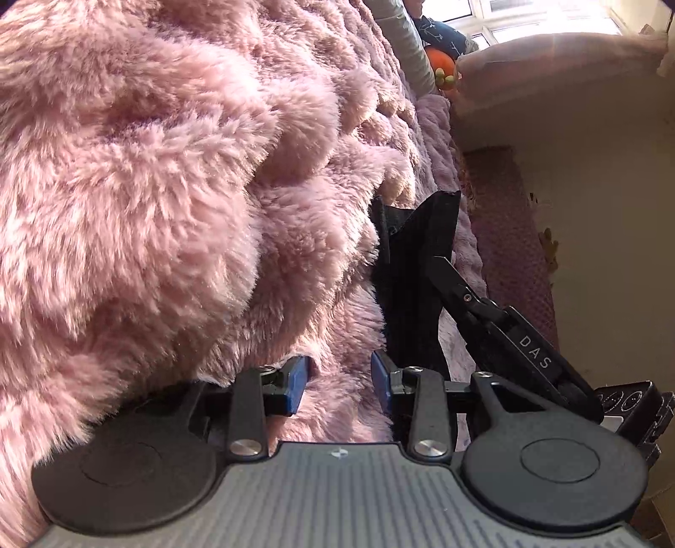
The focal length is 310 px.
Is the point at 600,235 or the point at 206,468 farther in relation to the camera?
the point at 600,235

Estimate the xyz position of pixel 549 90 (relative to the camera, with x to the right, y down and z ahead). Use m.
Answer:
(1.068, -0.958, 1.109)

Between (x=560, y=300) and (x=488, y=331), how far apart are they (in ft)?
7.253

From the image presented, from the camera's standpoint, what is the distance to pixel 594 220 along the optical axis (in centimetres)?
168.2

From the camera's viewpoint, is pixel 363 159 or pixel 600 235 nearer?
pixel 363 159

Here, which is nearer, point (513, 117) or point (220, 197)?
point (220, 197)

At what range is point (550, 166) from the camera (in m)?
1.835

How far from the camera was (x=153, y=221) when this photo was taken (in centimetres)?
7.2

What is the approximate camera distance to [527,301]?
1.714 meters

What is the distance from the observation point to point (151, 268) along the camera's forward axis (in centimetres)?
6.9

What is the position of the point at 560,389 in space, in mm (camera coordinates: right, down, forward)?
(119, 59, 130)

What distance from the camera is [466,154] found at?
6.158ft

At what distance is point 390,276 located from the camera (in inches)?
9.87

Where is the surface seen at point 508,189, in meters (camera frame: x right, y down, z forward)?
(1.120, -0.590, 1.799)

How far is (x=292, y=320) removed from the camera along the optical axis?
0.150 m

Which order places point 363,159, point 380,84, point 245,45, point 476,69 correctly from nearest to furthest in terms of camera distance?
point 245,45 → point 363,159 → point 380,84 → point 476,69

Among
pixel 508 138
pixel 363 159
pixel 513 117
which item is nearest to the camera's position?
pixel 363 159

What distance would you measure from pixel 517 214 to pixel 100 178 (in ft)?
7.023

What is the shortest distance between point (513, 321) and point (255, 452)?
0.152m

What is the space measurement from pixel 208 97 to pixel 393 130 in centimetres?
32.3

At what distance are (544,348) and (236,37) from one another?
0.232 m

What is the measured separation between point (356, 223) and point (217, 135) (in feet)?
0.380

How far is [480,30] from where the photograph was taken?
1366 mm
